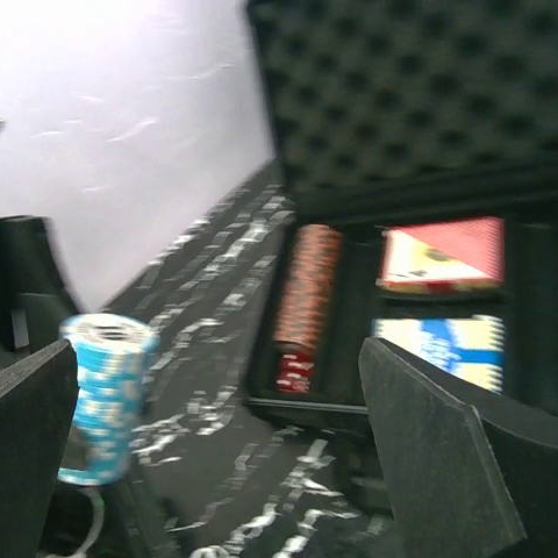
<question>How far must the end effector move forward until its tips are level with the black case at pixel x=459, y=109?</question>
<answer>31.7 centimeters</answer>
<question>How far left or right of the fingertips is the black case at pixel x=459, y=109?</question>
<answer>right 21.1 centimeters</answer>
